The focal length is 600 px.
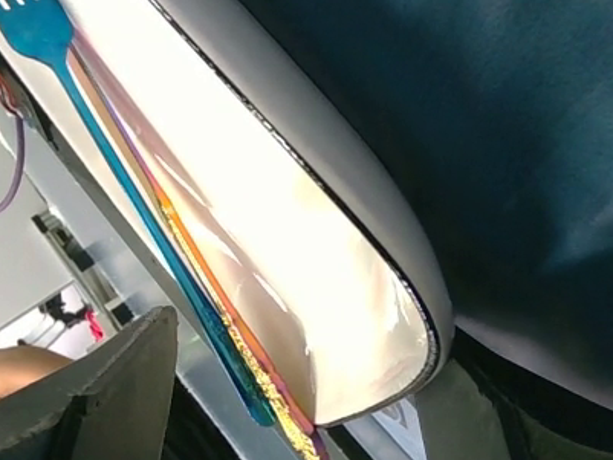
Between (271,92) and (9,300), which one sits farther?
(9,300)

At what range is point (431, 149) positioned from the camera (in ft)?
0.389

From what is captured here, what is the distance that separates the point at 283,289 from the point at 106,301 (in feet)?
2.667

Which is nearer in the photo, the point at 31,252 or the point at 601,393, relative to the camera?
the point at 601,393

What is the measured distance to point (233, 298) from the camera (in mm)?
212

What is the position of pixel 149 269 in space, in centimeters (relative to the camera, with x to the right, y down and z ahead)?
(-12.9, 3.3, 48.6)

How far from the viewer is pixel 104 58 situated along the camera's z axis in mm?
211

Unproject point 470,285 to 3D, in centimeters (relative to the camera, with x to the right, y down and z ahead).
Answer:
(3.6, 1.2, 13.4)

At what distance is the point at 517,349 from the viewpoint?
134mm

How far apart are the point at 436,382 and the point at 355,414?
5.2 cm

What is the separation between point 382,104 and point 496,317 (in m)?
0.053

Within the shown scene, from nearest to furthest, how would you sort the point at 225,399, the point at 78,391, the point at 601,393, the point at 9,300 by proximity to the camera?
the point at 78,391
the point at 601,393
the point at 225,399
the point at 9,300

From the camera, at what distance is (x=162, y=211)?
0.708ft

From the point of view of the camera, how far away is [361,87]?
0.410 feet

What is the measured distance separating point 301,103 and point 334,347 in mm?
92

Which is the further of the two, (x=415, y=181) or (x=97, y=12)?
(x=97, y=12)

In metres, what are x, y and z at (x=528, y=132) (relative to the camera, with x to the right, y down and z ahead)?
(0.036, -0.016, 0.097)

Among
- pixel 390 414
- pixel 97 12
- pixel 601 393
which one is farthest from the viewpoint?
pixel 390 414

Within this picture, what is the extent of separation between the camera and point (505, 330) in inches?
5.24

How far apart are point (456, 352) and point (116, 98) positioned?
0.164 metres

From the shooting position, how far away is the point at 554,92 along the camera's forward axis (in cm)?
8.9

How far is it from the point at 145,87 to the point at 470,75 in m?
0.127

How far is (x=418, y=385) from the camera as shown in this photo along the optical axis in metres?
0.131
